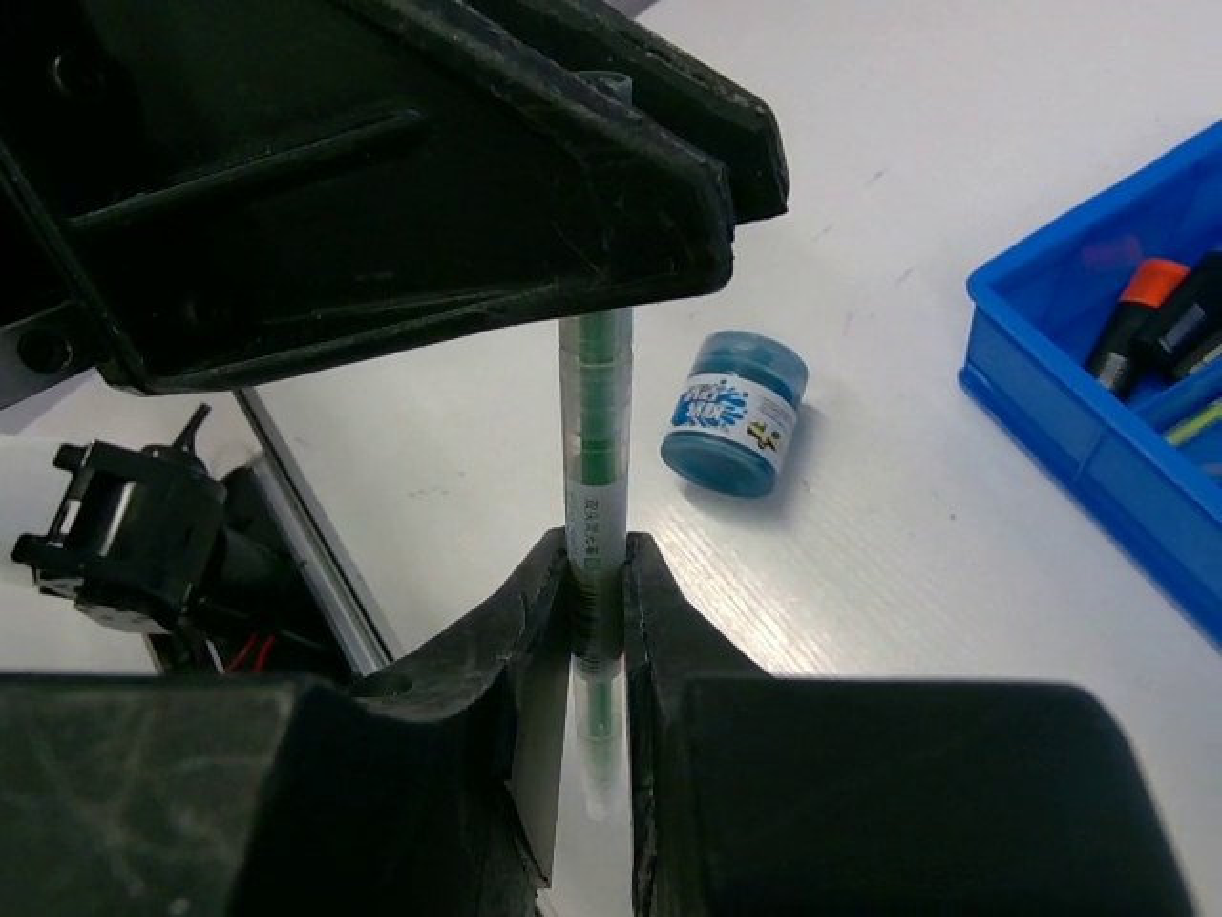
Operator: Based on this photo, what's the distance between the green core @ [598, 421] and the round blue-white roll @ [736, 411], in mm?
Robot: 276
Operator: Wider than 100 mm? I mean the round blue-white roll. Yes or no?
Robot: no
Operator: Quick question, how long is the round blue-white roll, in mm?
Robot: 88
